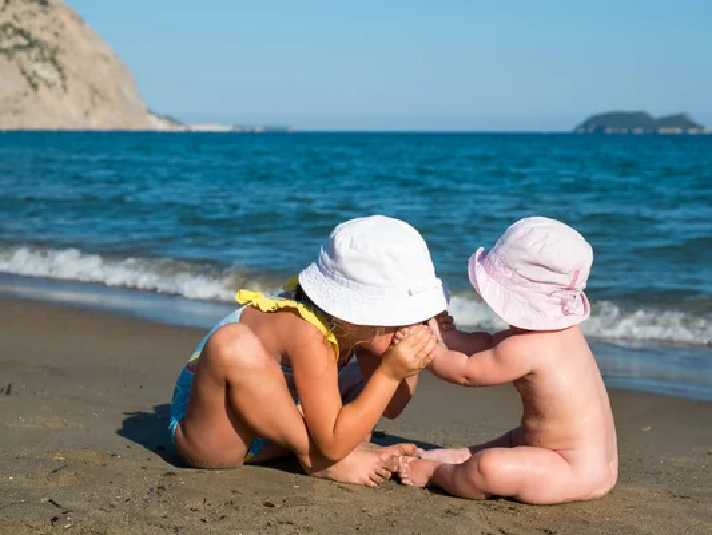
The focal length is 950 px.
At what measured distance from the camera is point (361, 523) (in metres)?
2.82

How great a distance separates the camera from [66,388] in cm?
452

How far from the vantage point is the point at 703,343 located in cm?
635

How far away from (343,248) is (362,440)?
70 centimetres

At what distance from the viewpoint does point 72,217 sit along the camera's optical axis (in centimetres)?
1312

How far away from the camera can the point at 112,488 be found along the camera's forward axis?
300 centimetres

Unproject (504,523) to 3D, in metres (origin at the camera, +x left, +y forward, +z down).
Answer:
(-0.46, 2.92, 0.79)

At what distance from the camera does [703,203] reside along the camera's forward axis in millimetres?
15192

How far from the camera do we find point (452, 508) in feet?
9.92

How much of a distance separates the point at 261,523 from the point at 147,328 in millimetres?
3680

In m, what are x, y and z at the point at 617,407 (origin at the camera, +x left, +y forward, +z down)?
(-1.29, 4.68, 0.69)

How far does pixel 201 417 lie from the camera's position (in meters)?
3.24

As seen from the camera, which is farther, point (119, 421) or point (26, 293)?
point (26, 293)

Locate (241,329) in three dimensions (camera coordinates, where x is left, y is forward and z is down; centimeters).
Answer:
(37, 306, 20)

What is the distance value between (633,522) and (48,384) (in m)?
2.86

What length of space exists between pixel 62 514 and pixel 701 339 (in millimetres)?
4865

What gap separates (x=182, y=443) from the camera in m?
3.33

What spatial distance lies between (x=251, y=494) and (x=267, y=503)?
5.0 inches

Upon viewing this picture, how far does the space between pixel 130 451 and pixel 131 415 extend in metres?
0.59

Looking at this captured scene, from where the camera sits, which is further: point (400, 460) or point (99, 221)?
point (99, 221)

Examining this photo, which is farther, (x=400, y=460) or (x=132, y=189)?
(x=132, y=189)

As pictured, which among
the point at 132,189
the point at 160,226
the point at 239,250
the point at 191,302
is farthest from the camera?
the point at 132,189

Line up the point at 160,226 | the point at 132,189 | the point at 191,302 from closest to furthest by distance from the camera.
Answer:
the point at 191,302, the point at 160,226, the point at 132,189
